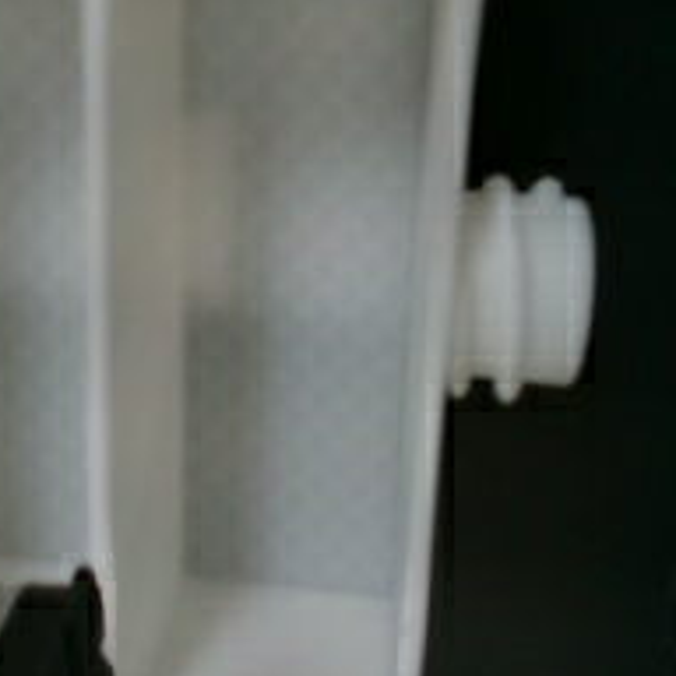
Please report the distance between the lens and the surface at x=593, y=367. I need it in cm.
approximately 13.9 centimeters
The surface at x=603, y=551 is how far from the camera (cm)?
approximately 14.7 centimeters
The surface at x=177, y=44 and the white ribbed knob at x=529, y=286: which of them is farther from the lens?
the surface at x=177, y=44
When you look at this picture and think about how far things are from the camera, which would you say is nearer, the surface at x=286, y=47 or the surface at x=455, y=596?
the surface at x=286, y=47
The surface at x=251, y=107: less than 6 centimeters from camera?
no
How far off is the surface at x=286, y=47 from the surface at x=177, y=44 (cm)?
approximately 2.5 centimeters
